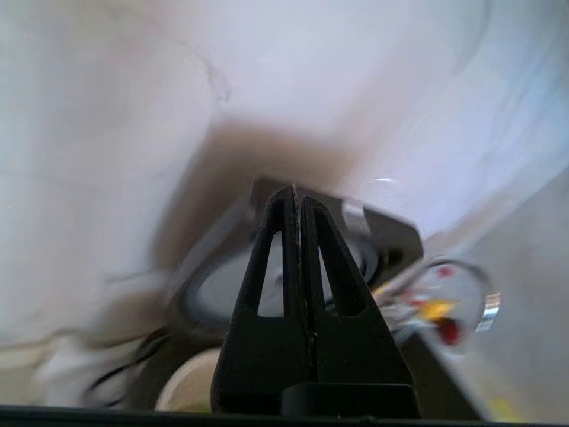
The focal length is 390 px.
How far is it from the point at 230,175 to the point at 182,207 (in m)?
0.075

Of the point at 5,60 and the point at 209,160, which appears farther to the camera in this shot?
the point at 209,160

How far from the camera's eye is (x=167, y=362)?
514mm

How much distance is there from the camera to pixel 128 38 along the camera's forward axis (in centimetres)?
32.6

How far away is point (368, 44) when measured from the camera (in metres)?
0.432

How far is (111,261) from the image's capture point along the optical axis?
48.4cm

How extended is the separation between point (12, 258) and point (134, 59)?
25.8 centimetres

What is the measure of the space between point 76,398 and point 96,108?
0.423 meters

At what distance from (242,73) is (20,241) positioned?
0.298 metres

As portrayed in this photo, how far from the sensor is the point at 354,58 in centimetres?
44.1

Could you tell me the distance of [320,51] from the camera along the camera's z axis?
0.419 m

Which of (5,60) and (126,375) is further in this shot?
(126,375)

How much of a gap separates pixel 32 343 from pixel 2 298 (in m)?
0.099

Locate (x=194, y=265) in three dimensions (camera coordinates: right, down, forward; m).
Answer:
(-0.099, 0.057, 0.415)

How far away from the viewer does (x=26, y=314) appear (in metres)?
0.457

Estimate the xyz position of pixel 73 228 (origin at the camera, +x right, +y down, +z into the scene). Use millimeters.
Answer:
(-240, 16, 423)

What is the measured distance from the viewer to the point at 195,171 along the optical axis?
461mm

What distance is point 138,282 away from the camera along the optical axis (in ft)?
1.760

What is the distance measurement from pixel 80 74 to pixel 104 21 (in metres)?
0.051

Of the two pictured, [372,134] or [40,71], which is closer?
[40,71]

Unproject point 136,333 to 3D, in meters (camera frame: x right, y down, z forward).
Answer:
(-0.238, 0.191, 0.600)
